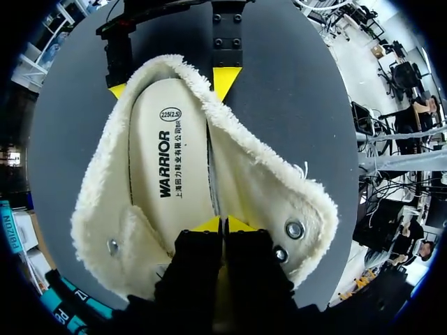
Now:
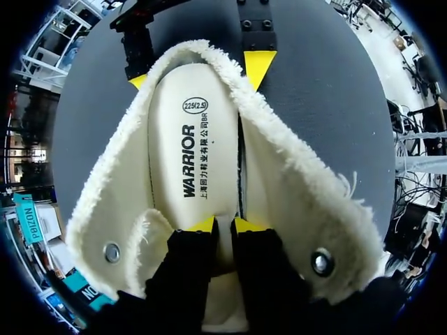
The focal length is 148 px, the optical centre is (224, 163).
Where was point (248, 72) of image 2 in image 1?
[215, 86]
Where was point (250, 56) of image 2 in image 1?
[218, 71]
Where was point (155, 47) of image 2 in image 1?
[135, 52]
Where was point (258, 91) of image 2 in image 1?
[224, 103]
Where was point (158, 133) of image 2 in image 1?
[136, 139]
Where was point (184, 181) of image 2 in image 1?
[160, 181]
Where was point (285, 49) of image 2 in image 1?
[254, 60]
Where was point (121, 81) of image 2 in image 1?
[101, 86]
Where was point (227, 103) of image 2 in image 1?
[197, 112]
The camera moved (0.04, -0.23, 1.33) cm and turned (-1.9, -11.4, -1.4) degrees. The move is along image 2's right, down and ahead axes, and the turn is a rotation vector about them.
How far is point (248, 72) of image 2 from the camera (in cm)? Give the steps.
Same point in image 1: (215, 86)
Lens distortion: too large to triangulate
Depth ≈ 7.6 cm
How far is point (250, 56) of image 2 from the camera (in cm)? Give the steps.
Same point in image 1: (218, 71)
Lens distortion: too large to triangulate
Depth ≈ 6.9 cm
